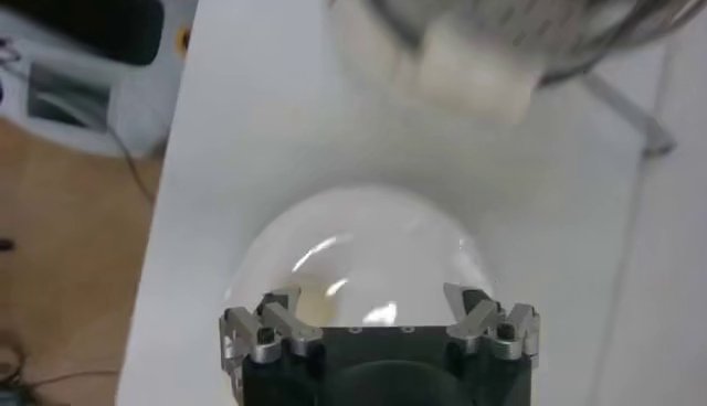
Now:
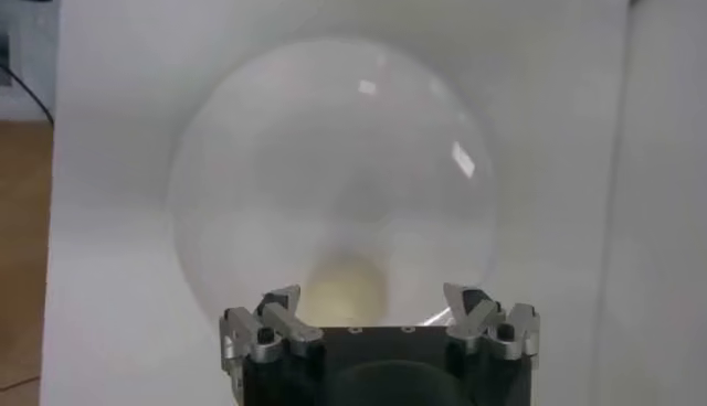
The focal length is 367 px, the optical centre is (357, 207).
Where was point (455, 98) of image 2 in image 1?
[471, 227]
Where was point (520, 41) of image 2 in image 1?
[536, 180]
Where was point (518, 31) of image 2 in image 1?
[535, 171]
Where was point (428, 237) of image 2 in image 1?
hidden
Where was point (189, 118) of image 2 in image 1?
[248, 230]
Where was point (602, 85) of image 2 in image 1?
[611, 221]
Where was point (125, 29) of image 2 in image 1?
[210, 159]
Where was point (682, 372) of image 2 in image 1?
out of view
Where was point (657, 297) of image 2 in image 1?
out of view
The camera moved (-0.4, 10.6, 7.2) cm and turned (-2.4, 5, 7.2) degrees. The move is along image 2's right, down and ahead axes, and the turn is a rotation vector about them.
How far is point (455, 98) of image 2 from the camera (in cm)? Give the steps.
Same point in image 1: (471, 227)
Lens distortion: small
With the camera's turn undone = (471, 227) rotated by (2.4, -5, -7.2) degrees = (437, 199)
Shift in y = 199 − 98 = 101 px
Pixels from centre = 199 − 207 = -8 px
Depth = (focal length × move down − pixels from centre × move ahead) / shift = (367 × 10.6 − (-8) × 7.2) / 101 = (3890.2 − (-57.6)) / 101 = 3947.8 / 101 = 39.1 cm
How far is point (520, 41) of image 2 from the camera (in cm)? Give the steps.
Same point in image 1: (536, 180)
Lens distortion: small
With the camera's turn undone = (536, 180) rotated by (2.4, -5, -7.2) degrees = (493, 146)
Shift in y = 146 − 41 = 105 px
Pixels from centre = 146 − 207 = -61 px
Depth = (focal length × move down − pixels from centre × move ahead) / shift = (367 × 10.6 − (-61) × 7.2) / 105 = (3890.2 − (-439.2)) / 105 = 4329.4 / 105 = 41.2 cm
